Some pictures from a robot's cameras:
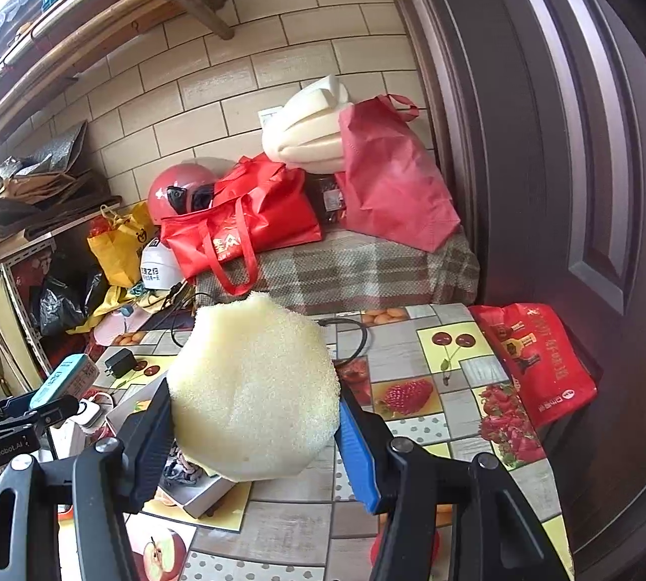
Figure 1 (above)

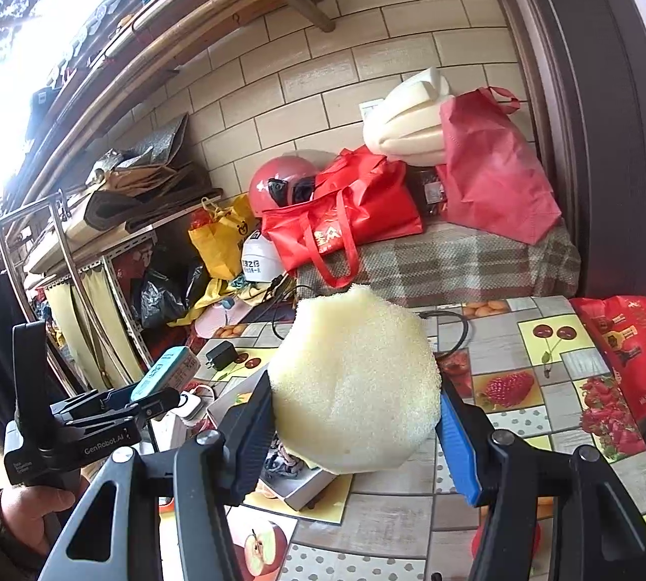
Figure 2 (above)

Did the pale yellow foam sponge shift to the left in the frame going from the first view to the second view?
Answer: no
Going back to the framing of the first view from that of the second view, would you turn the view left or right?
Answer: right
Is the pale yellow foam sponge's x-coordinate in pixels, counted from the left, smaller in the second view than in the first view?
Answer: no
